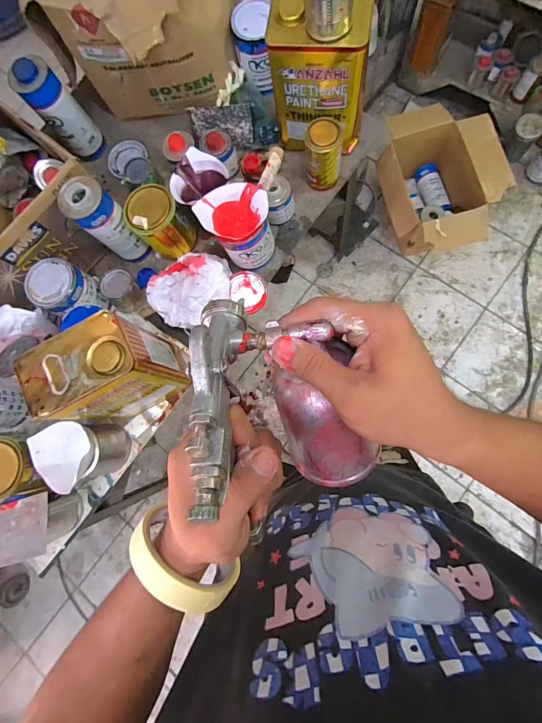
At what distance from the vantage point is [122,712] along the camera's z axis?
27.7cm

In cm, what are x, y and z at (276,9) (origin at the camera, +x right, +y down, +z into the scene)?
(0.9, -58.7, 55.8)

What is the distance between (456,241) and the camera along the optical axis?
1180 millimetres

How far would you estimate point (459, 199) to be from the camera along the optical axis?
52.32 inches

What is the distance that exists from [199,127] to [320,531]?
861 mm

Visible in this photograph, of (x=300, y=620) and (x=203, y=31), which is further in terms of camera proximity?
(x=203, y=31)

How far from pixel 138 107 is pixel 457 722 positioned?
1.104 m

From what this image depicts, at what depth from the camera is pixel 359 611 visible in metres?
0.254

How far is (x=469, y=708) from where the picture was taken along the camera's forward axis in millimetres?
190

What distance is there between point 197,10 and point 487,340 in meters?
1.345

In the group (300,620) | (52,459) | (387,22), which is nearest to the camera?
(300,620)

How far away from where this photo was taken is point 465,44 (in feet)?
4.532

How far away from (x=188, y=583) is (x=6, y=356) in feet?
1.944

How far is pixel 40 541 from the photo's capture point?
62.8cm

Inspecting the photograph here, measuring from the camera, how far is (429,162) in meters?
1.406

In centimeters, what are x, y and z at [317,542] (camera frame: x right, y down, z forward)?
(4.1, 15.7, 31.9)

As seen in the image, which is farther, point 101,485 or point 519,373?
point 519,373

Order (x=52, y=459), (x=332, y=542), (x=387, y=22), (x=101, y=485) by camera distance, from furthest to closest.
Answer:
(x=387, y=22) → (x=101, y=485) → (x=52, y=459) → (x=332, y=542)

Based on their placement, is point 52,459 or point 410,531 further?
point 52,459

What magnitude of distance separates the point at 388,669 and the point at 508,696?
0.060 m

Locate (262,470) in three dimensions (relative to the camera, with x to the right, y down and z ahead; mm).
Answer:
(-5, 62, 210)

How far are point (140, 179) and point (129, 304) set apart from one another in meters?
0.286

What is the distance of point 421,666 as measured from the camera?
0.696ft
